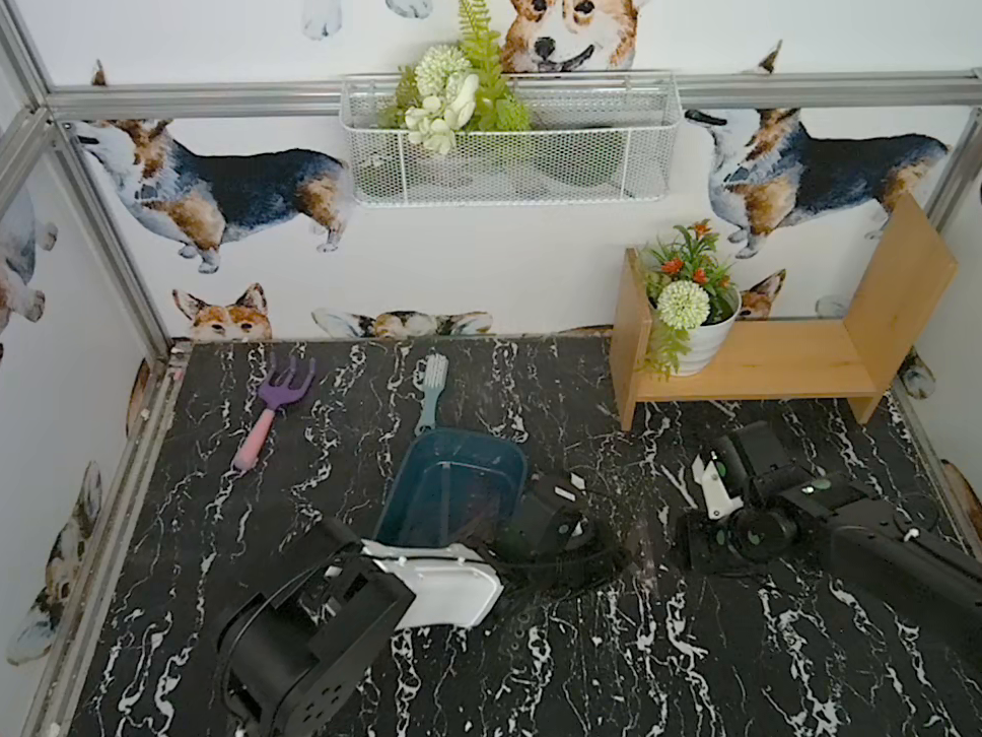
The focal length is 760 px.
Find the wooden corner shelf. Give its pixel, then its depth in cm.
(855, 357), 111.6 cm
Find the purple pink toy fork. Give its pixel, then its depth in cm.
(274, 393), 117.1 cm
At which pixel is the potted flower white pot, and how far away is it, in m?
(693, 298), 0.958 m
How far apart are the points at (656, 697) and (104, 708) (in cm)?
63.3
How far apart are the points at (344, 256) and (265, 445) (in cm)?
30.4
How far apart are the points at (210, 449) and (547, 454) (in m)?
0.491
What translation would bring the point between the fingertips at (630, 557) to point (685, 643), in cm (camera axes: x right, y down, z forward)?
6.3, 9.9, -1.6
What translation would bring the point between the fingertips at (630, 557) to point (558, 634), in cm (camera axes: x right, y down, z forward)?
-8.9, 9.3, -0.4
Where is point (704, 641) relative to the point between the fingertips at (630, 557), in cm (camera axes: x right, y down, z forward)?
8.7, 9.8, -1.1
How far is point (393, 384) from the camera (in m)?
1.186
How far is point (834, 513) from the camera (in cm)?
61.9
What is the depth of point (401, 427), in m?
1.128
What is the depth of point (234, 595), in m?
0.959
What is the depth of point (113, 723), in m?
0.856
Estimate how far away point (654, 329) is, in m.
0.988
